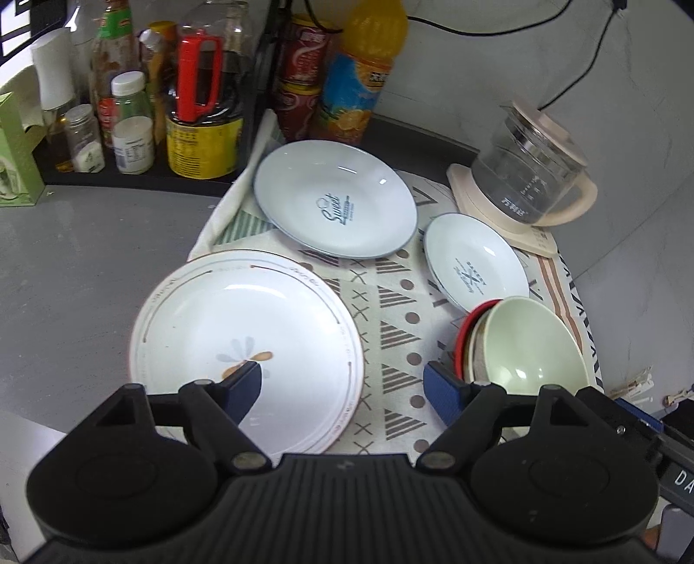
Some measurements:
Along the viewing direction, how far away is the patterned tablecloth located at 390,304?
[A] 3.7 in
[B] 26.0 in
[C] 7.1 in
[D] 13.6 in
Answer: D
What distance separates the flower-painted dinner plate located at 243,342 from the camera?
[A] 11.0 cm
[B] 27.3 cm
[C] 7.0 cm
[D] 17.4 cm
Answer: B
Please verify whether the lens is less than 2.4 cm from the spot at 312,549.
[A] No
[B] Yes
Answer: A
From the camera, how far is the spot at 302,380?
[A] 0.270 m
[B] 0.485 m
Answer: A
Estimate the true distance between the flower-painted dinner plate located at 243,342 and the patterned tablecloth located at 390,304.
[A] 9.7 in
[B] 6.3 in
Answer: B
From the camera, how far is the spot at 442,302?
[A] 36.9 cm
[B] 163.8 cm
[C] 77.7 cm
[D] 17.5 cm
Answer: A
